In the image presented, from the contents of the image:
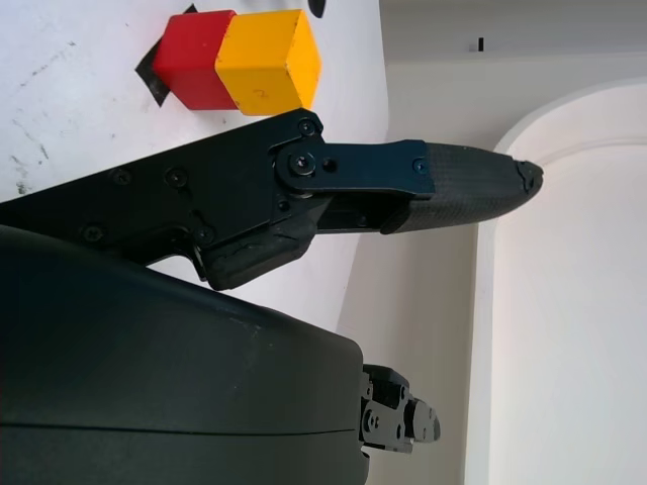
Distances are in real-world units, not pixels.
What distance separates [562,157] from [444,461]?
85.4cm

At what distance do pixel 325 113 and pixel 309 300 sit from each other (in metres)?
0.279

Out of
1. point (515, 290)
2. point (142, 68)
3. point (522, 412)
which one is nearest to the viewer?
point (142, 68)

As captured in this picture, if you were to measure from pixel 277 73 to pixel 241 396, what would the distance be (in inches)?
8.64

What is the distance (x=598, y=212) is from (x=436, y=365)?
21.82 inches

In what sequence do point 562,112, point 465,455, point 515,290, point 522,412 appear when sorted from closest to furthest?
point 465,455 < point 522,412 < point 515,290 < point 562,112

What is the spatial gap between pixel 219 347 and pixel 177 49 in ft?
0.851

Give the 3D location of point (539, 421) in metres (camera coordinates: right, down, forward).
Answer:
(0.393, 0.338, 0.746)

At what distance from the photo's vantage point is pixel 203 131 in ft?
1.064

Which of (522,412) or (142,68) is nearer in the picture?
(142,68)

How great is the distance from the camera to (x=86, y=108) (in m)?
0.223

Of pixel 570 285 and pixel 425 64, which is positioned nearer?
pixel 570 285

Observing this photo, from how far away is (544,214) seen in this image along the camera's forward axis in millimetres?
1001

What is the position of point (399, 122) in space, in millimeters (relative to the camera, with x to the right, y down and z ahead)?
(223, -398, 1304)

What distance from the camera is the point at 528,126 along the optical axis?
1.018 m

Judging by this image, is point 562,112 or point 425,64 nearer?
point 562,112

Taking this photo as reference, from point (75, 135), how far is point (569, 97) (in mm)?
1191

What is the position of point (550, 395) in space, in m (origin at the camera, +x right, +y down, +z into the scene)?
(0.425, 0.295, 0.766)

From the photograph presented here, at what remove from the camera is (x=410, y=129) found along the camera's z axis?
1.283m

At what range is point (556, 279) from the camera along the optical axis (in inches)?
35.23

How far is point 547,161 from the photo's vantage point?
1094 millimetres

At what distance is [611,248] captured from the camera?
35.66 inches

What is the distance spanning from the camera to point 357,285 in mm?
1041
